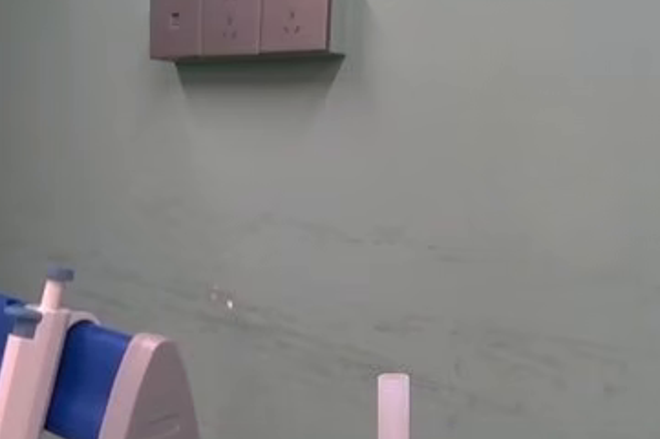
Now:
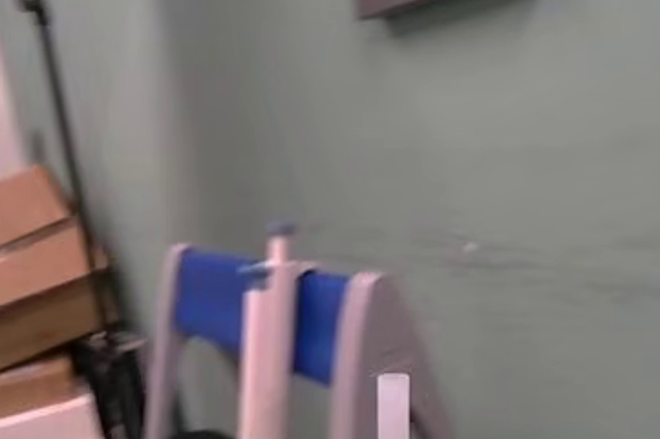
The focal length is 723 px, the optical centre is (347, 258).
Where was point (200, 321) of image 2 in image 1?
out of view
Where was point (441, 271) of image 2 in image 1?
[194, 325]
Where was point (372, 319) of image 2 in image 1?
[150, 383]
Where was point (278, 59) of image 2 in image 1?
[52, 74]
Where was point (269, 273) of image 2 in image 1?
[38, 319]
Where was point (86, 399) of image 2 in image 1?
out of view
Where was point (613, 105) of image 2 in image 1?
[384, 197]
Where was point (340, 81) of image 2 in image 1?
[119, 114]
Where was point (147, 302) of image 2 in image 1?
out of view
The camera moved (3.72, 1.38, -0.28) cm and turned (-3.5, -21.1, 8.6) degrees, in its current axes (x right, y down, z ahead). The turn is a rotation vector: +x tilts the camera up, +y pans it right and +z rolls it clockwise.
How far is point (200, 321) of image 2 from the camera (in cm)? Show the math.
Match in image 1: out of view, so can't triangulate
Depth by eye ≈ 59.5 cm
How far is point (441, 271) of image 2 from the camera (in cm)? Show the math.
Match in image 1: (194, 325)
Lens distortion: small
Corrected for the turn = (194, 325) rotated by (3.5, 21.1, -8.6) degrees = (471, 282)
Parallax in x = 471 - 441 = 30 px
Pixels from centre = 471 - 347 = 124 px
Depth = (focal length × move right - pixels from centre × move ahead) / parallax = (723 × 3.72 - 124 × (-0.28)) / 30 = (2689.56 - (-34.72)) / 30 = 2724.28 / 30 = 90.8 cm
